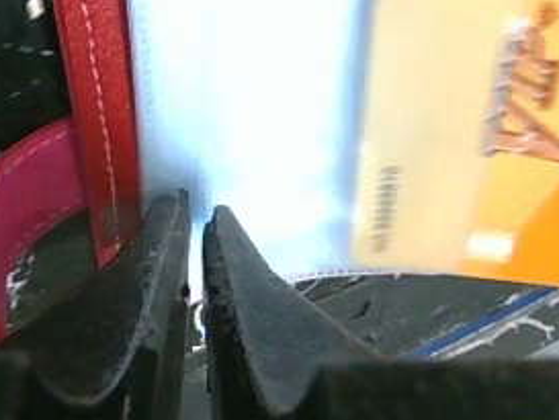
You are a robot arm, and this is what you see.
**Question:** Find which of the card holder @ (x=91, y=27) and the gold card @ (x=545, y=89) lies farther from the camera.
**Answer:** I'd go with the gold card.

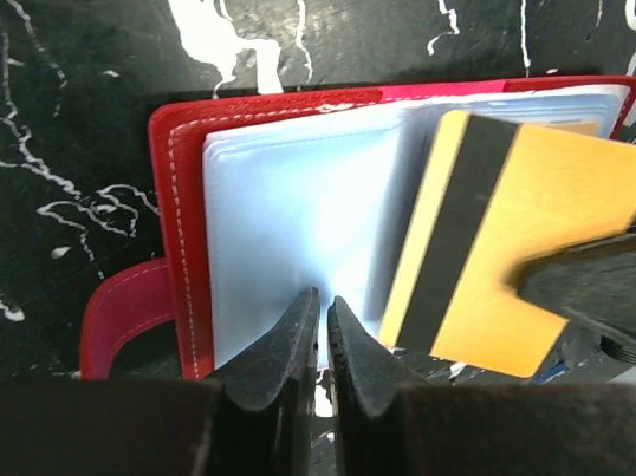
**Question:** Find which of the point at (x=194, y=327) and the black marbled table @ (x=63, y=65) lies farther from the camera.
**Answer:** I'd go with the point at (x=194, y=327).

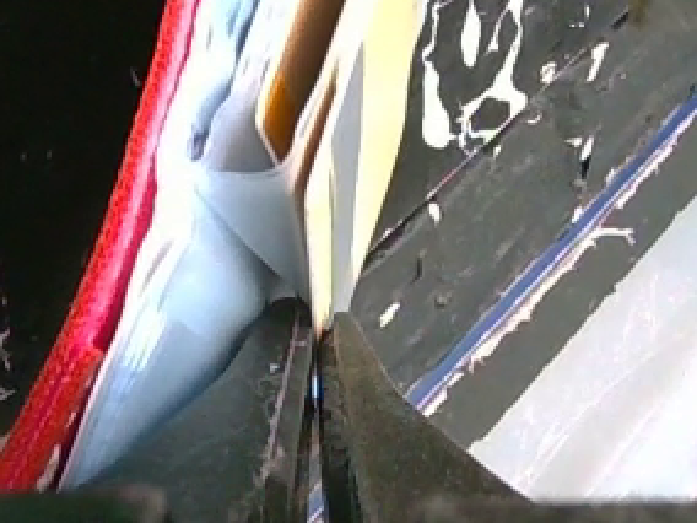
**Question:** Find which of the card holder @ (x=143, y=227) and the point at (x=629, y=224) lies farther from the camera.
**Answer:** I'd go with the point at (x=629, y=224).

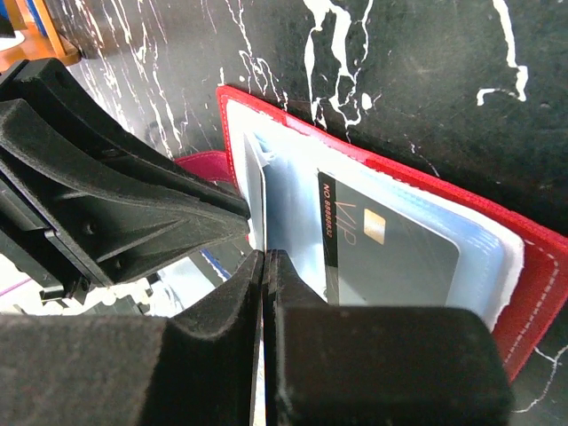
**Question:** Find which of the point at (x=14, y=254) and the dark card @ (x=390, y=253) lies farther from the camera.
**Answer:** I'd go with the point at (x=14, y=254).

